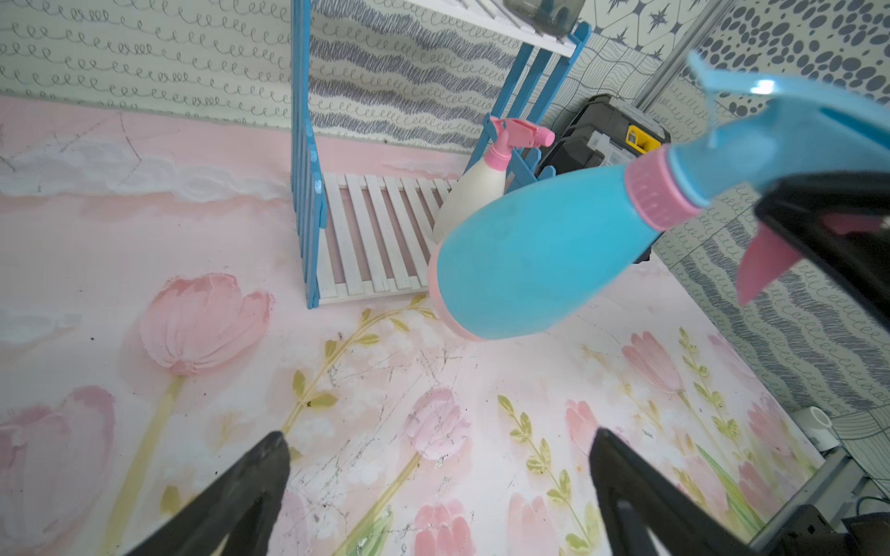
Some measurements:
### from the fingertips, is the white bottle under 22 centimeters away
no

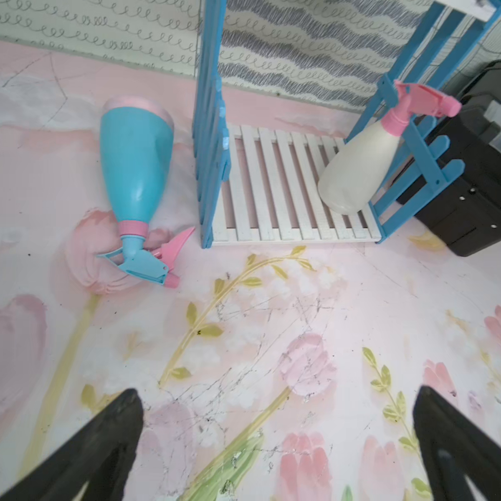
### from the fingertips, is the white pink-triggered bottle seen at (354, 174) under 60 centimeters away
yes

